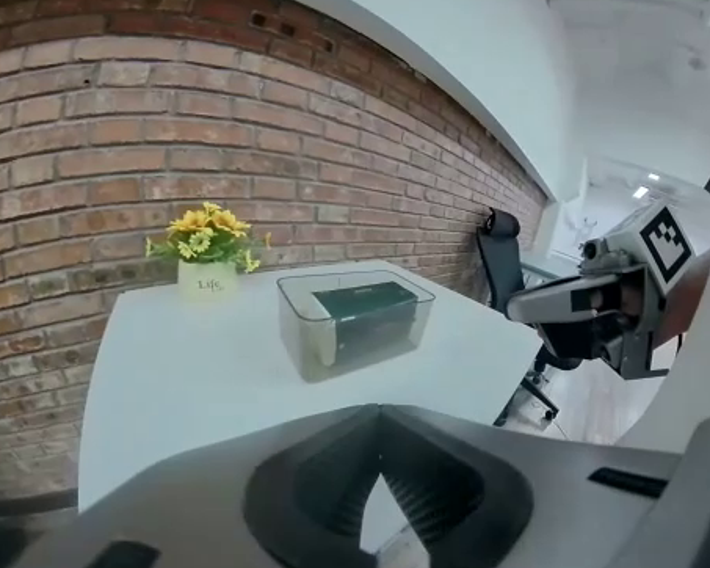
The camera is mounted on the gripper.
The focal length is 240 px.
Operator: which is nearer, point (478,265) or the container seen at (304,334)
Reply in plain English.
Robot: The container seen at (304,334) is nearer.
Operator: Give the depth of point (242,234) relative to the camera. Reply in plain English.
Robot: Its depth is about 43.6 centimeters.
Operator: Is point (378,507) nearer to the point the photo was taken from than point (174,319)? (Y/N)
Robot: Y.
Operator: At what distance from the camera does point (560,396) appear? Reply in plain English.
Robot: About 125.1 centimeters from the camera.
Operator: what is distance between point (378,507) and point (560,396)
Reply in plain English.
Robot: That's roughly 193.0 centimeters.
Operator: What's the depth to point (486,421)? Reply in plain English.
Robot: The camera is 24.8 centimeters from point (486,421).
Operator: What's the depth of point (317,360) in this frame? Reply in plain English.
Robot: 27.5 centimeters.
